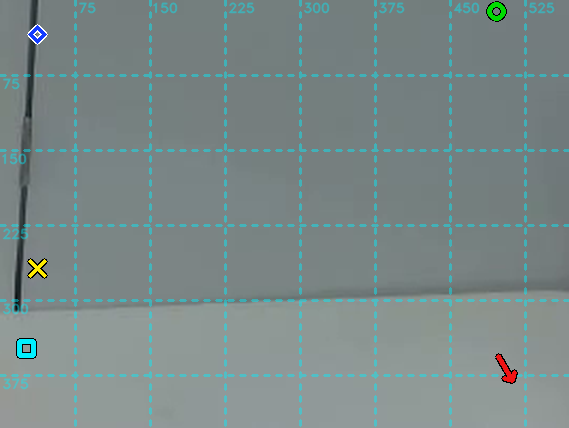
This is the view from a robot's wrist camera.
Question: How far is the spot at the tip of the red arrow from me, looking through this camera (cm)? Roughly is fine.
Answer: 79 cm

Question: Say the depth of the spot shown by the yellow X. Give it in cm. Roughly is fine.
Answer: 73 cm

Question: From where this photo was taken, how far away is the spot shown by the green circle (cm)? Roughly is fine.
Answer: 69 cm

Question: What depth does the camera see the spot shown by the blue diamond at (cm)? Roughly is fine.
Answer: 62 cm

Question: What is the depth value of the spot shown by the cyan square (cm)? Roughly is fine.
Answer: 73 cm

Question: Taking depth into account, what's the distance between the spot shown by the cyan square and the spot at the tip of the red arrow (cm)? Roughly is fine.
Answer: 29 cm

